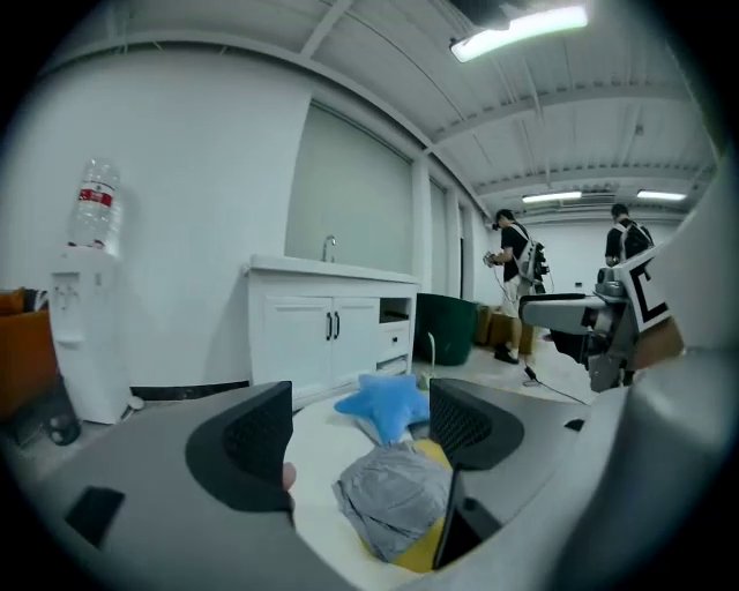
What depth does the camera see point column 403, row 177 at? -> Estimated at 77.3 in.
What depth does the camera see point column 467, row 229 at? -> Estimated at 127.7 in.
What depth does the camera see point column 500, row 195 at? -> Estimated at 107.1 in.
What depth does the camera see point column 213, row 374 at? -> Estimated at 30.2 in.
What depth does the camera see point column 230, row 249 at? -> Estimated at 32.4 in.
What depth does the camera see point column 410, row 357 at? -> Estimated at 44.7 in.
